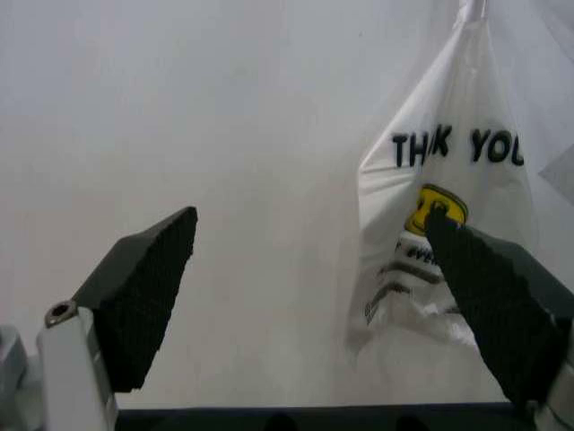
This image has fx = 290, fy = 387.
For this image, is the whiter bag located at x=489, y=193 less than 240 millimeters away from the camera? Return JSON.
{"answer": false}

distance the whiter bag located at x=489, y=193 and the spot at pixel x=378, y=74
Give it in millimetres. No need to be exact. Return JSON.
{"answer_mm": 214}

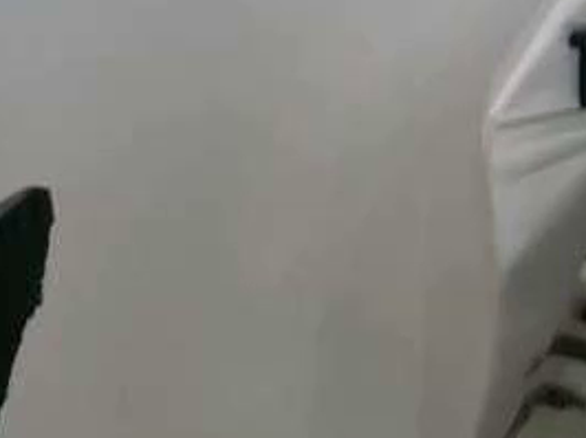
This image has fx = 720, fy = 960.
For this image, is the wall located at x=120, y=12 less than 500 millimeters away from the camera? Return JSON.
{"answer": true}

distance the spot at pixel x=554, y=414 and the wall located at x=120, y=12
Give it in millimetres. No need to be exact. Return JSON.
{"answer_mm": 356}

